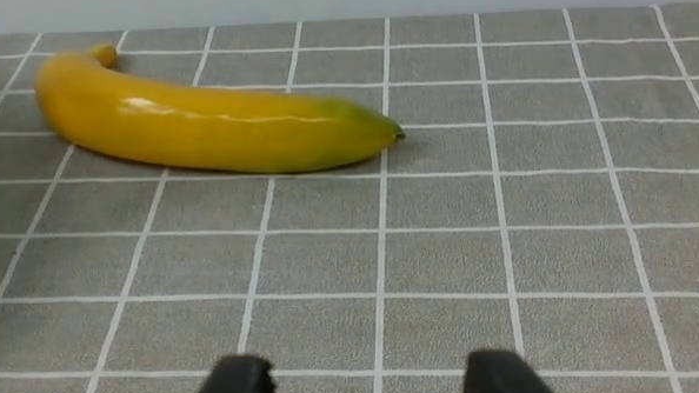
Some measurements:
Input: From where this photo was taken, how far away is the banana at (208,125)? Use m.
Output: 0.451 m
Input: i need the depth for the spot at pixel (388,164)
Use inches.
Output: 18.3 in
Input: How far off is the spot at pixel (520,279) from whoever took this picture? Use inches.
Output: 15.4 in
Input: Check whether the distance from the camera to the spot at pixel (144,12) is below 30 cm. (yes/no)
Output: No
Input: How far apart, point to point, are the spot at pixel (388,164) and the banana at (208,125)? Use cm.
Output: 8.0 cm
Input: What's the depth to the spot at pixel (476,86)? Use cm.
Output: 52.1 cm
